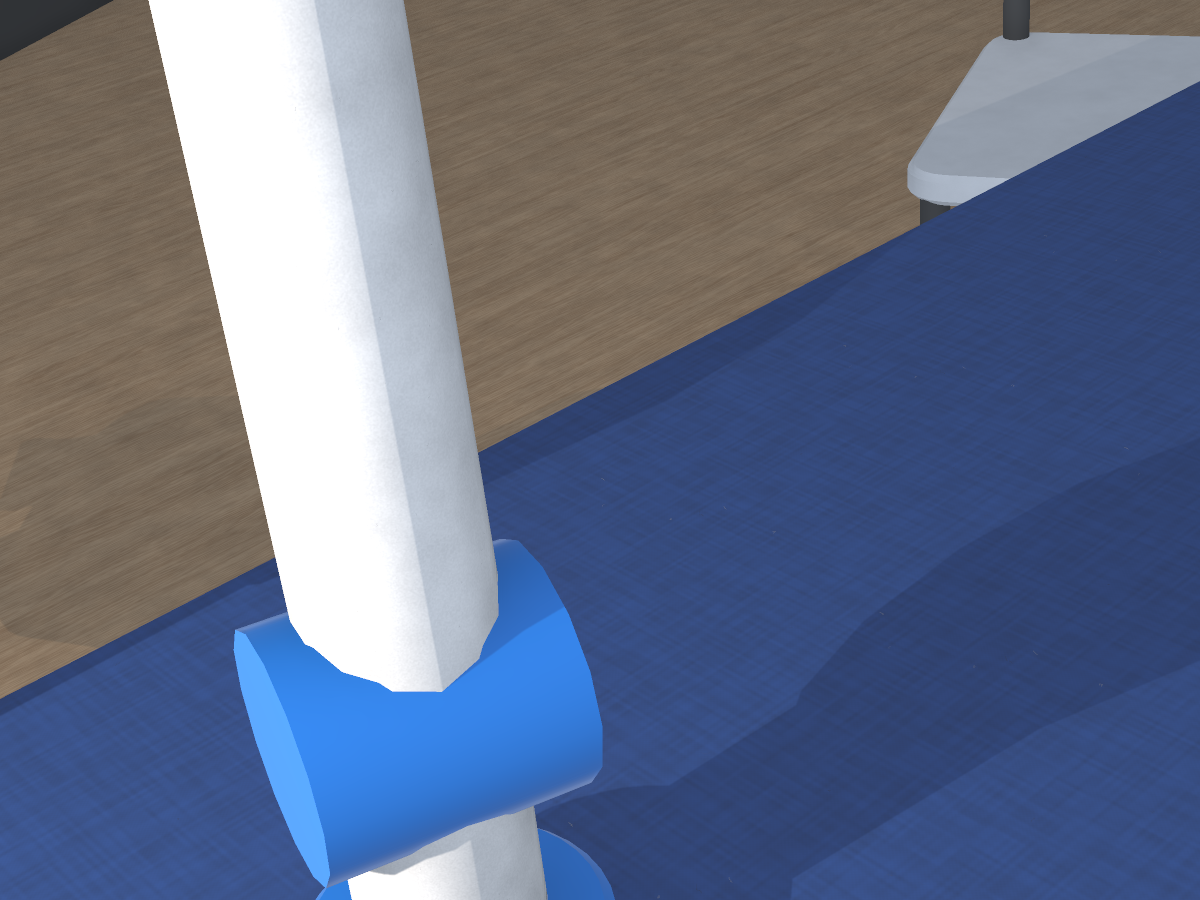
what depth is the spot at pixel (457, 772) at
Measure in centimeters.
Around 58.8 centimetres
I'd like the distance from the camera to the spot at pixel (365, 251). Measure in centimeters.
Around 51.8 centimetres
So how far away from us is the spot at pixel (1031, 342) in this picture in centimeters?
Around 108.2 centimetres
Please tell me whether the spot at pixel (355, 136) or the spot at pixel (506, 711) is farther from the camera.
The spot at pixel (506, 711)
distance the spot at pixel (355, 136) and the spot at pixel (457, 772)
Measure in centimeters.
Around 20.3 centimetres
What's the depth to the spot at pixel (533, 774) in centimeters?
Around 60.4 centimetres
